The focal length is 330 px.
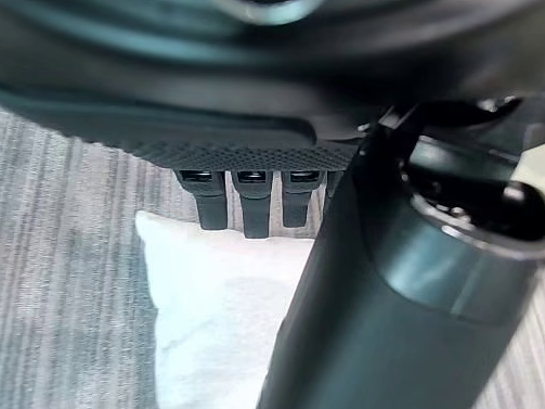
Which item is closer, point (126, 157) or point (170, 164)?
point (170, 164)

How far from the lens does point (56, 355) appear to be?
1.259 feet

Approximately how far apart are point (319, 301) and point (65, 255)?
430 mm

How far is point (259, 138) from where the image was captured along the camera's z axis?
0.07 meters

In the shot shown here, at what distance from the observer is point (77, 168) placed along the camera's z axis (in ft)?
1.48

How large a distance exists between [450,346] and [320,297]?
2.8 cm

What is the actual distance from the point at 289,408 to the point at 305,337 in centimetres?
1.8

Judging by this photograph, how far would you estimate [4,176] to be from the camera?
0.41m

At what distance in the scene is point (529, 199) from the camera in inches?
2.60

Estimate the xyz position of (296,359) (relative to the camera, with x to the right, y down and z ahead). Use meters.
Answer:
(0.006, 0.039, 0.082)

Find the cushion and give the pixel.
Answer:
(213,333)

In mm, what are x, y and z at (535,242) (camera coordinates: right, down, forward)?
(49, 7, 59)

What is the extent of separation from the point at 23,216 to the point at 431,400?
473 millimetres

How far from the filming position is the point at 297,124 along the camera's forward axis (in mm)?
67

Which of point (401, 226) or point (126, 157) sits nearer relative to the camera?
point (401, 226)

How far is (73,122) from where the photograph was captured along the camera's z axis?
2.61 inches

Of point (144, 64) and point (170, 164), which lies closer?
point (144, 64)

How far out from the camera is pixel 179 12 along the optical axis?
0.156 feet
